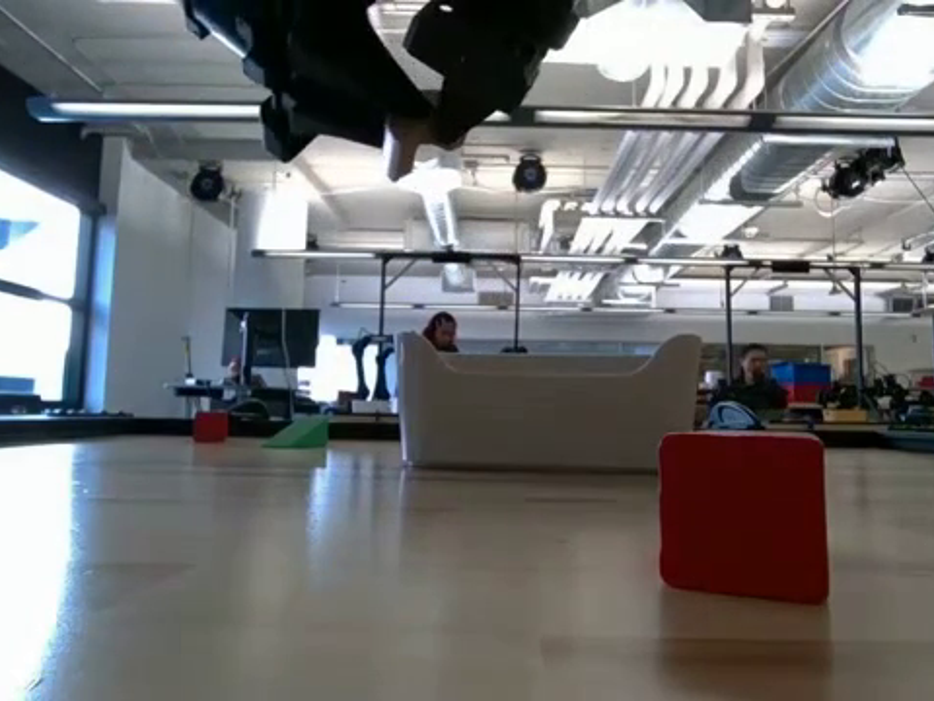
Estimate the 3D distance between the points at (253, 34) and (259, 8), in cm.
1.3
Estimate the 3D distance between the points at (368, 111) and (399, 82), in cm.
3.8
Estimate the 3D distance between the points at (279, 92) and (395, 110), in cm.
8.4
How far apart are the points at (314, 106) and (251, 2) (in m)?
0.061
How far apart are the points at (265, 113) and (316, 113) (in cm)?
5.3
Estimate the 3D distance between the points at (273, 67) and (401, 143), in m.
0.089
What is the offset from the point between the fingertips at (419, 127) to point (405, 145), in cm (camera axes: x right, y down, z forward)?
-0.9, 0.7, 1.0
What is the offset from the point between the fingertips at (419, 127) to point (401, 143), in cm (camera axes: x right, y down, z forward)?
-1.2, 0.6, 0.9
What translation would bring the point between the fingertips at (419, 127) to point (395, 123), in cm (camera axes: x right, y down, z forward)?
-1.5, -0.6, 1.0
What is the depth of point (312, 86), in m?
0.388
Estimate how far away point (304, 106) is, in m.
0.379
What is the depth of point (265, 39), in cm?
36.4
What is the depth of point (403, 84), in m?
0.356
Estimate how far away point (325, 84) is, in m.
0.387
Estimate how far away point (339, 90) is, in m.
0.387
